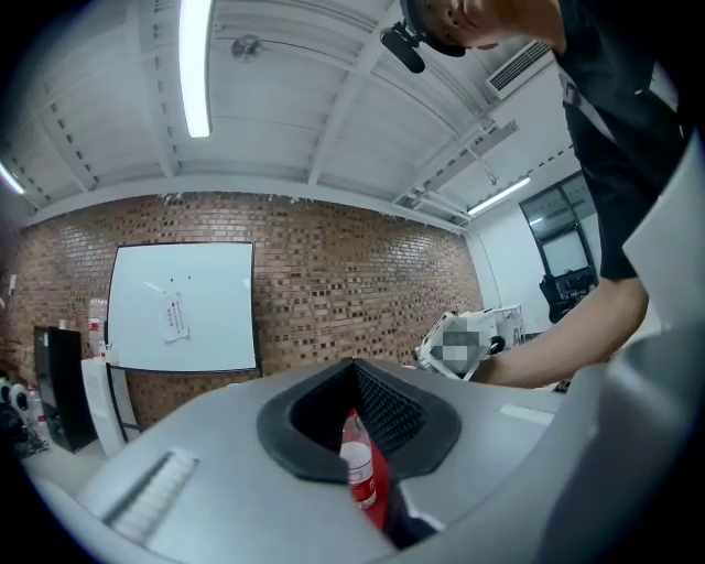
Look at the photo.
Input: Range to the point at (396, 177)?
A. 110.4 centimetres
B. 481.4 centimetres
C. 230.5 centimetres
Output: C
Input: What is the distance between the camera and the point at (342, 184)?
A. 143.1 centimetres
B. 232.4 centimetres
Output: B
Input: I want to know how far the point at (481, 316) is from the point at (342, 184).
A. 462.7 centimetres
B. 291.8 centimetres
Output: B
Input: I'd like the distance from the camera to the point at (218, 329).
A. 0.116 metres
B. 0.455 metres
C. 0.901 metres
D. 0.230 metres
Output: C
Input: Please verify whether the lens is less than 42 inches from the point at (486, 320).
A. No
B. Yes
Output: A
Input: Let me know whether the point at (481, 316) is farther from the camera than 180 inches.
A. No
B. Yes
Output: A
